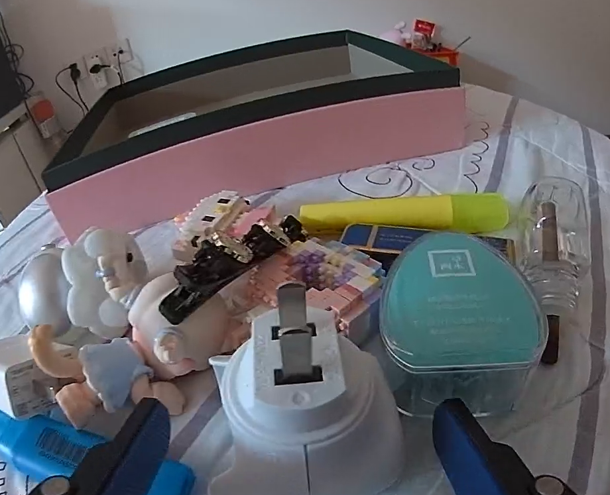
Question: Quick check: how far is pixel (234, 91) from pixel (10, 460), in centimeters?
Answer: The distance is about 41.3 cm.

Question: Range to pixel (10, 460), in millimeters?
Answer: Approximately 111 mm.

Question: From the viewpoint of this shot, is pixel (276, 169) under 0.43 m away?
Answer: Yep

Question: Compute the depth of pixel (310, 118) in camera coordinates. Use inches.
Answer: Around 9.4 in.

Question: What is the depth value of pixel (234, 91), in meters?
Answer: About 0.432 m.

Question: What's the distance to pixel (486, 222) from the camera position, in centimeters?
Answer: It's roughly 18.0 cm from the lens.

